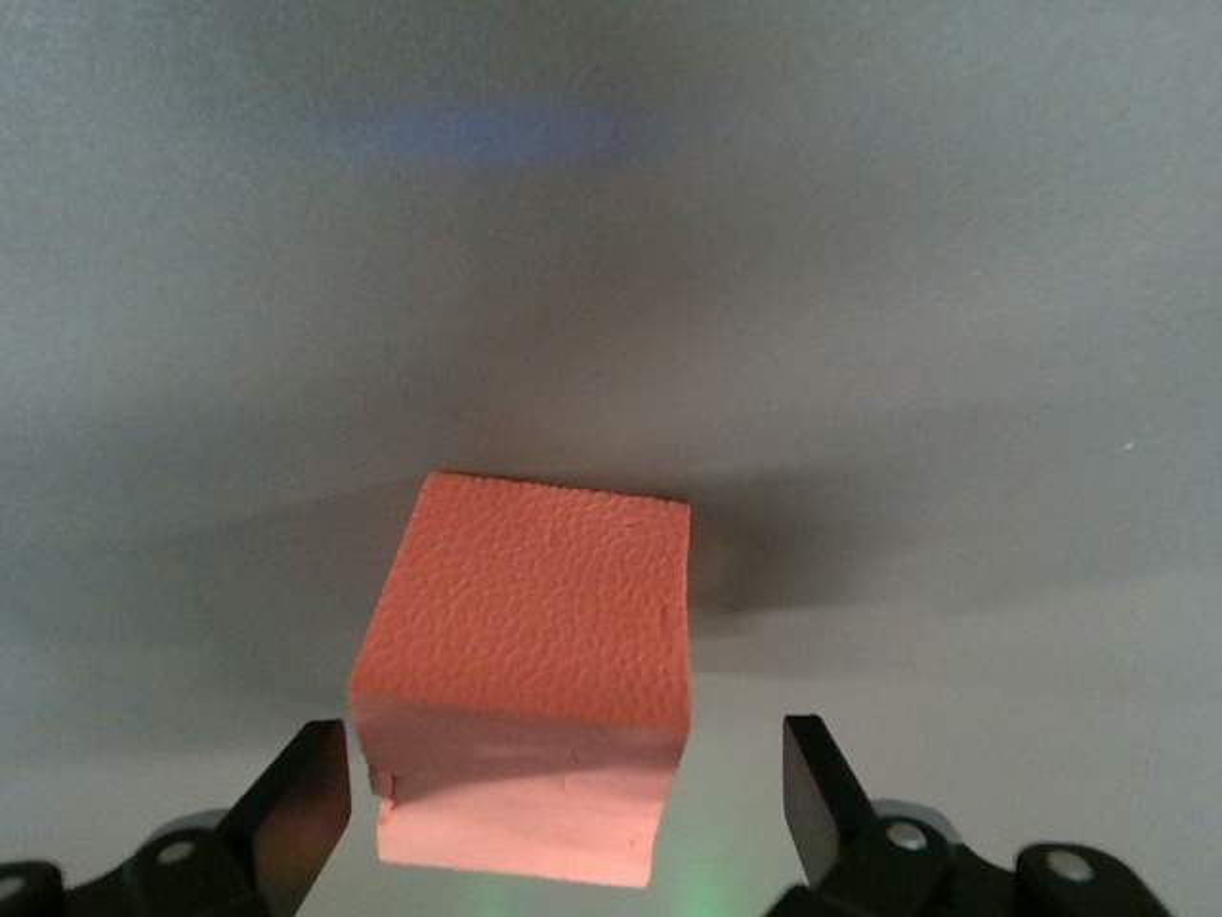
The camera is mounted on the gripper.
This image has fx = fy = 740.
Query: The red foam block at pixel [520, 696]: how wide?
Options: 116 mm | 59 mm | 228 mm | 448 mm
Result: 59 mm
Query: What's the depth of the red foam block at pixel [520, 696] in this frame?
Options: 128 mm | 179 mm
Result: 128 mm
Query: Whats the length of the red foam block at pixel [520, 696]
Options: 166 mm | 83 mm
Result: 83 mm
